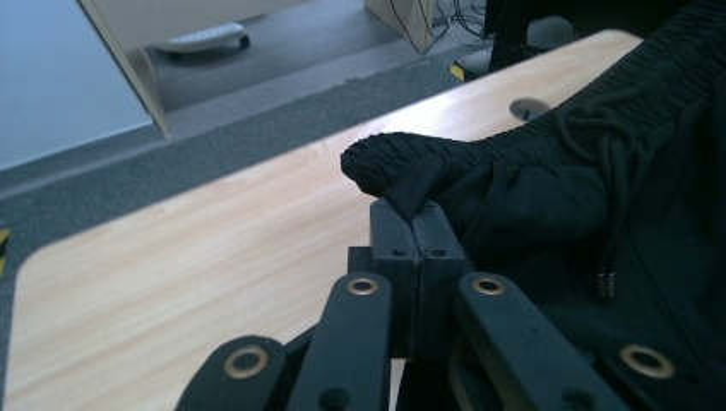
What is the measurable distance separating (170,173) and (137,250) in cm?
102.6

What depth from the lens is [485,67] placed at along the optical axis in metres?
1.521

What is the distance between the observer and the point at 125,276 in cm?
32.6

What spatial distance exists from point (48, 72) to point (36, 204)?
0.426 meters

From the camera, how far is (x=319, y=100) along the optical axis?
146.4cm

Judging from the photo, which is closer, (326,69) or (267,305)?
(267,305)

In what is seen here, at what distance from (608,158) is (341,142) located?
0.276 metres

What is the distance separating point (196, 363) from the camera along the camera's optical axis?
0.902ft

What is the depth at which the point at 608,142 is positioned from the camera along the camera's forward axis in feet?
0.662

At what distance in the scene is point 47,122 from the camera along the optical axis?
1199 mm

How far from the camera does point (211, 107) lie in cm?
147.9

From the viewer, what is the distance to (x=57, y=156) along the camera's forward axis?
1288 millimetres

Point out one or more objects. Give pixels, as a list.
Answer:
- drawstring (617, 202)

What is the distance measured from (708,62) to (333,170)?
0.297 meters

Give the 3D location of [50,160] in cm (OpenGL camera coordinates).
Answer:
(-109.0, 15.9, -128.4)

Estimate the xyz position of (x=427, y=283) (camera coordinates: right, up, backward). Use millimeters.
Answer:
(14, -17, -80)

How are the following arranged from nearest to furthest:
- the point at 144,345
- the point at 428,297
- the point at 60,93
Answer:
the point at 428,297, the point at 144,345, the point at 60,93
